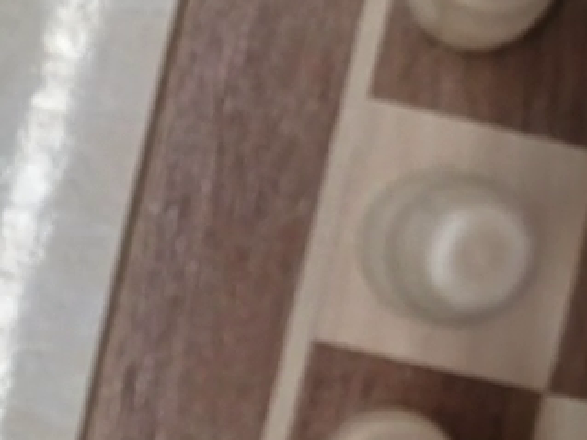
> Report the depth value at the spot at pixel (92, 192). (Unit: centimeters) Answer in JSON.
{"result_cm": 14.0}
> What distance is the spot at pixel (455, 57) from the camera at? (Unit: centimeters) Answer in JSON.
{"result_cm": 11.4}
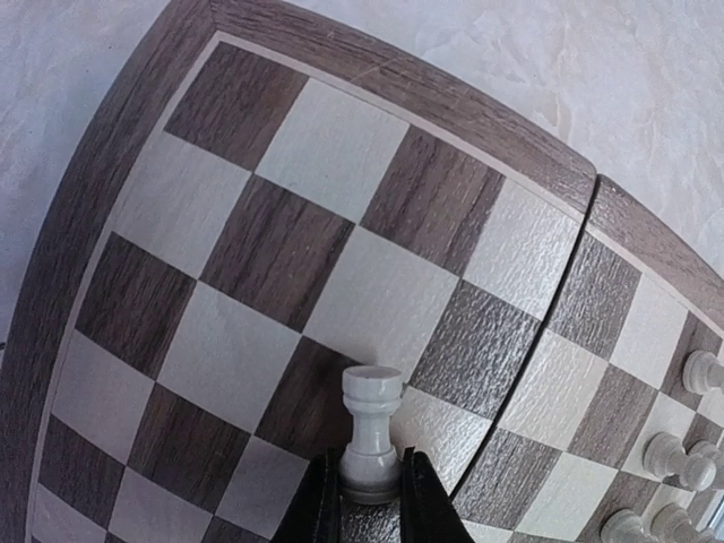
> Report the depth value at the spot at pixel (446, 213). (Unit: centimeters) Answer in JSON.
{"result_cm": 10.1}
> What distance is the spot at pixel (143, 397) from the camera at? (Unit: centimeters) Answer in JSON.
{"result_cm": 9.4}
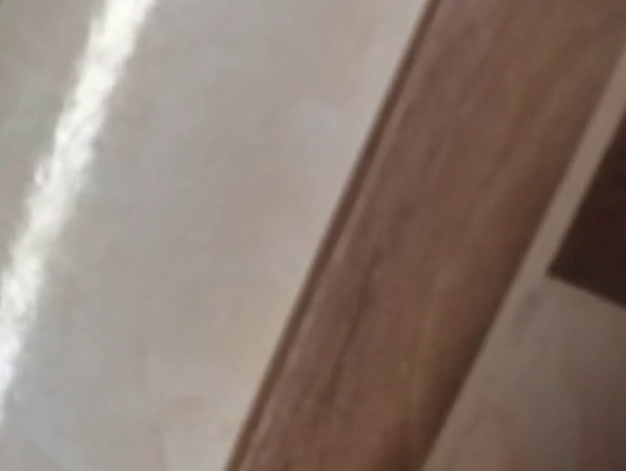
> Report the depth value at the spot at pixel (507, 335). (Unit: centimeters) Answer in JSON.
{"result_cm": 10.3}
> What distance is the spot at pixel (538, 449) from the camera at? (Unit: centimeters) Answer in JSON.
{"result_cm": 10.6}
